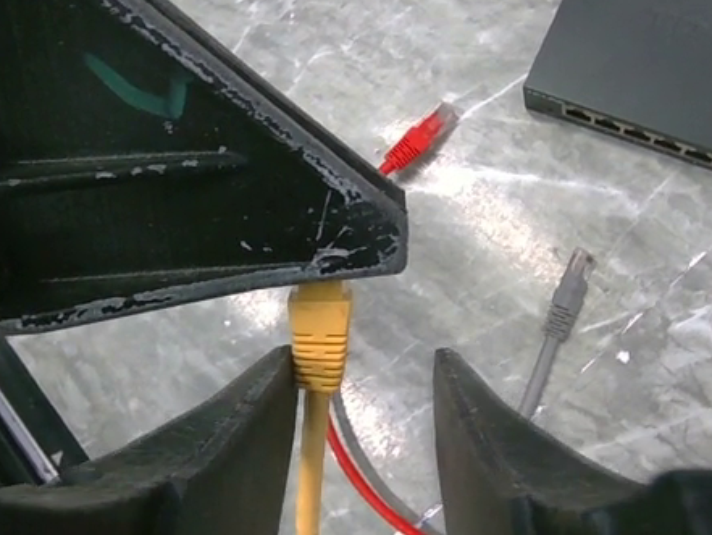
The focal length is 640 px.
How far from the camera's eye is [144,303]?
11.4cm

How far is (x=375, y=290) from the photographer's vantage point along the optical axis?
335mm

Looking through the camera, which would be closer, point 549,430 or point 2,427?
point 549,430

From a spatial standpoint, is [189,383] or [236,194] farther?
[189,383]

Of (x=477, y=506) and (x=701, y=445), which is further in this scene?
(x=701, y=445)

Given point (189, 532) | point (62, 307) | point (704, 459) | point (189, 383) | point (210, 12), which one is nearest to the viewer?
point (189, 532)

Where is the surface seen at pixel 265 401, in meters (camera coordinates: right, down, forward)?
(-0.016, 0.023, 0.110)

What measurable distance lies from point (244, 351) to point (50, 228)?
24.5 centimetres

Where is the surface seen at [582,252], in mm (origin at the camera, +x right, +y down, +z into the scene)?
(107, -7, 297)

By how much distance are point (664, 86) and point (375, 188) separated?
221 mm

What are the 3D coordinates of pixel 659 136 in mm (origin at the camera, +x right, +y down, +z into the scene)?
(137, -59, 282)

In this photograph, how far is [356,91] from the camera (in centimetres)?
35.6

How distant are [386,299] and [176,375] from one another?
0.426 feet

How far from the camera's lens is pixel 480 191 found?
1.069ft

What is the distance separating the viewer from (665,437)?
0.923 ft

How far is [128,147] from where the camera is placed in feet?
0.37

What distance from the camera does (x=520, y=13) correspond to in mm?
333

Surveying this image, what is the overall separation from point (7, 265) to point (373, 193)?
0.07 meters

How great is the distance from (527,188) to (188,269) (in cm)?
23.4

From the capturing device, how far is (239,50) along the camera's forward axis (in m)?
0.38

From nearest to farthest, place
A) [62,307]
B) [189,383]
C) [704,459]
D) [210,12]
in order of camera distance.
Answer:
1. [62,307]
2. [704,459]
3. [189,383]
4. [210,12]

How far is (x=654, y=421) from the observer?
0.28 m
